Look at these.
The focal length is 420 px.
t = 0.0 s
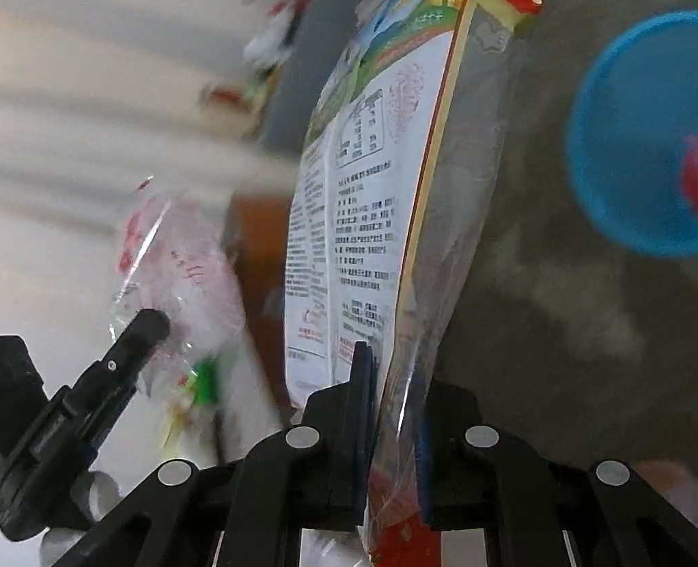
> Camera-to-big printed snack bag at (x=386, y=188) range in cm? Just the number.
11.1
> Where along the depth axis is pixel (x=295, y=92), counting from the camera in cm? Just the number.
95.7
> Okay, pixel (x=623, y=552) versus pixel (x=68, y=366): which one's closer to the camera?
pixel (x=623, y=552)
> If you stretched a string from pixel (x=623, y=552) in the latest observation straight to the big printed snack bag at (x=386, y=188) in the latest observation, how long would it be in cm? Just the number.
10.1
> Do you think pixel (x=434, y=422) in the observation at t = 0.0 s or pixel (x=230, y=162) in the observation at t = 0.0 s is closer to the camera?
pixel (x=434, y=422) in the observation at t = 0.0 s
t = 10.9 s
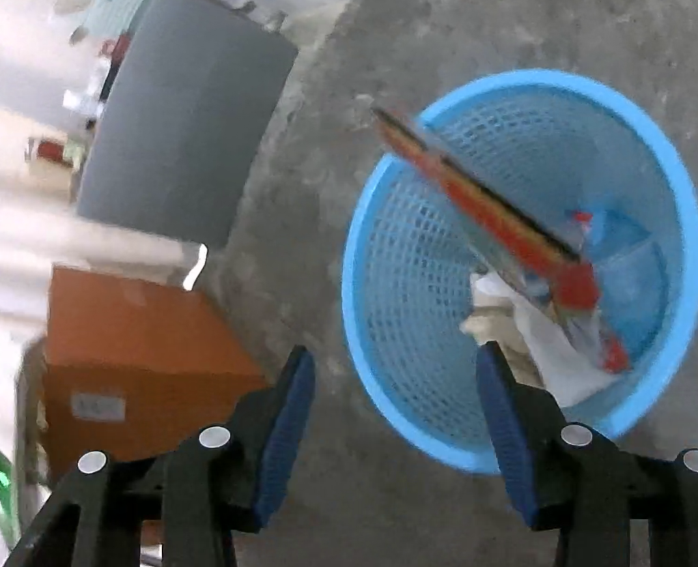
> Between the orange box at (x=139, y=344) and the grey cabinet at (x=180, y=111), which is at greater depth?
grey cabinet
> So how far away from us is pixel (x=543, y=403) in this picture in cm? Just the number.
8.6
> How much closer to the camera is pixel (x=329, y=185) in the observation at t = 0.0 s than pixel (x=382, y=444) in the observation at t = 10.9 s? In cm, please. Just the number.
34.9
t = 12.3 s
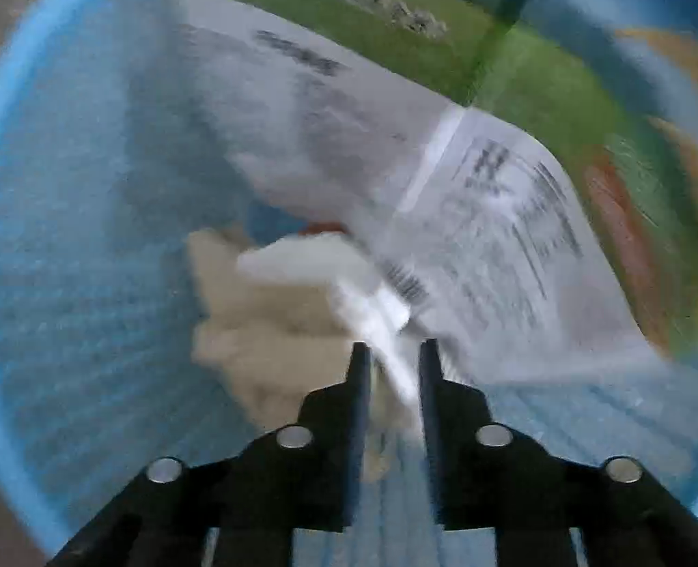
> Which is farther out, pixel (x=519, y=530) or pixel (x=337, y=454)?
pixel (x=337, y=454)
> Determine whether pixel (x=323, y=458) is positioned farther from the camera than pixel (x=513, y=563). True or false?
True.
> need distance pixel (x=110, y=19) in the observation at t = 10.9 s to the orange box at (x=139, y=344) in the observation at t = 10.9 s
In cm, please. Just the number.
69.1
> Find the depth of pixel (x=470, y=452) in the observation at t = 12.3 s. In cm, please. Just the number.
7.2
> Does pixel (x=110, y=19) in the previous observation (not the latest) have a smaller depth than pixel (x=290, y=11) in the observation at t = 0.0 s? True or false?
True.
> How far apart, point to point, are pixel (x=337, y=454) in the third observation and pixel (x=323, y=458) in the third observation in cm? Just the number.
0.3
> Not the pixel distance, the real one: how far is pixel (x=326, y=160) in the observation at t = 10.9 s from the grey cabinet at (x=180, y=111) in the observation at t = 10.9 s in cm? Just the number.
41.7
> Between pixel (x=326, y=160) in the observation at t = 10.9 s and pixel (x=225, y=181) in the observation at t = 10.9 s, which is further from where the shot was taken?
pixel (x=225, y=181) in the observation at t = 10.9 s
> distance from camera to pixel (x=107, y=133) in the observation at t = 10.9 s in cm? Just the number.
76.0
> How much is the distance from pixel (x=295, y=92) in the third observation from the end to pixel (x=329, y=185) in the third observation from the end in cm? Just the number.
91.9
